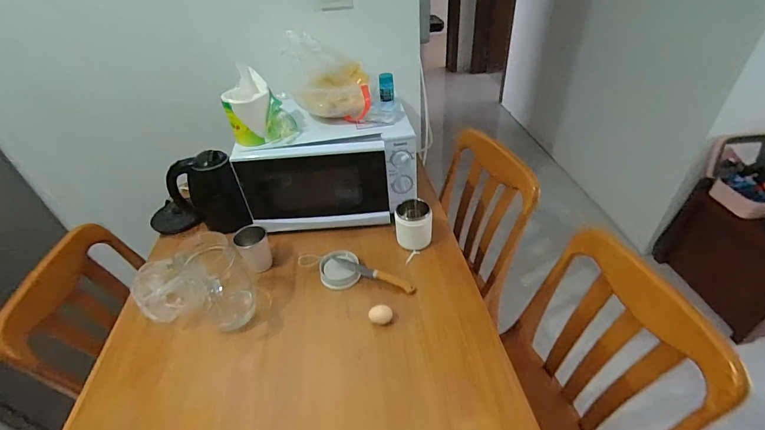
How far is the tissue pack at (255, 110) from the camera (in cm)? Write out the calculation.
Edges: (236, 63), (291, 136)
Real span ~ 22.2 cm
Span in the image = sqrt((291 - 236)**2 + (136 - 63)**2) = 91 px
Focal length ~ 370 px
Distance = focal length * real span / span in the image = 370 * 22.2 / 91 = 90.3 cm
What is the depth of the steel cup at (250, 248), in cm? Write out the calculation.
Edges: (243, 227), (268, 269)
Real span ~ 12.1 cm
Span in the image = sqrt((268 - 243)**2 + (269 - 227)**2) = 49 px
Distance = focal length * real span / span in the image = 370 * 12.1 / 49 = 91.4 cm
